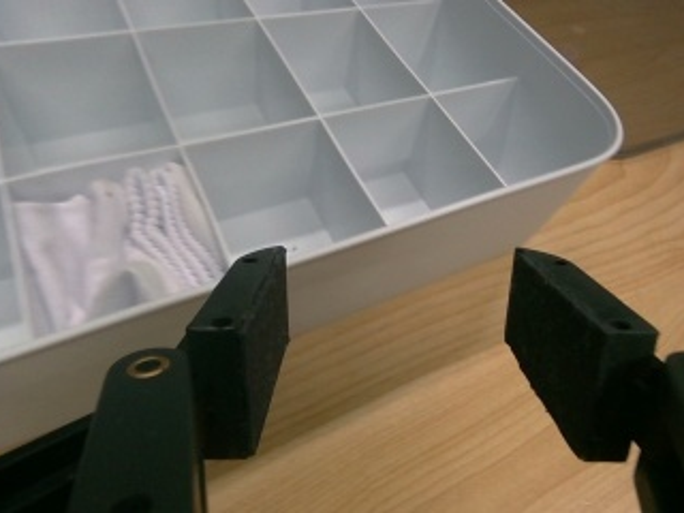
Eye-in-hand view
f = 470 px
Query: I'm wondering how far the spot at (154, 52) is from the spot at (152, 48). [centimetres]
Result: My estimate is 0.3 centimetres.
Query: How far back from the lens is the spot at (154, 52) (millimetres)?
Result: The camera is 274 millimetres from the spot at (154, 52).
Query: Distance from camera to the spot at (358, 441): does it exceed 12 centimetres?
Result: yes
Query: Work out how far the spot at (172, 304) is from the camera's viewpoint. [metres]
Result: I'd estimate 0.162 metres.
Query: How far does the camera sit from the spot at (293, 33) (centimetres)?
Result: Roughly 30.3 centimetres.
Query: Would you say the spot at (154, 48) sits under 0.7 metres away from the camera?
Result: yes
